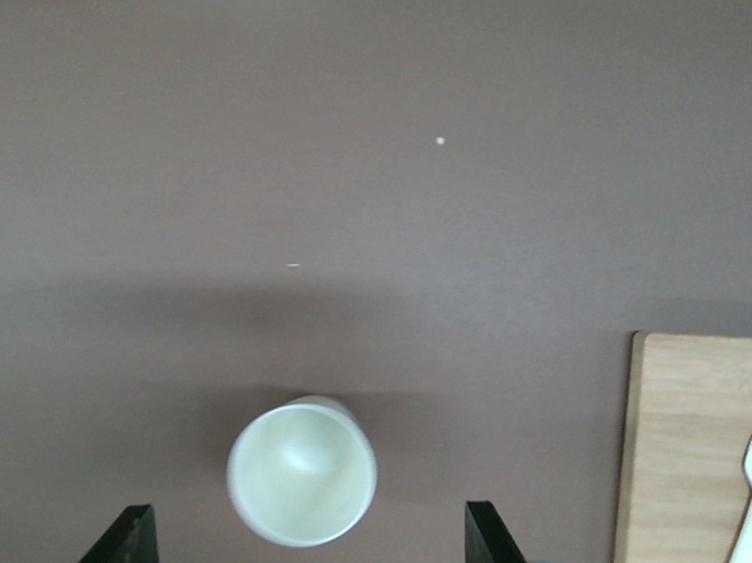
Estimate the straight-line distance from the gripper tips to the cup. Answer in cm. Answer: It's 19.3cm.
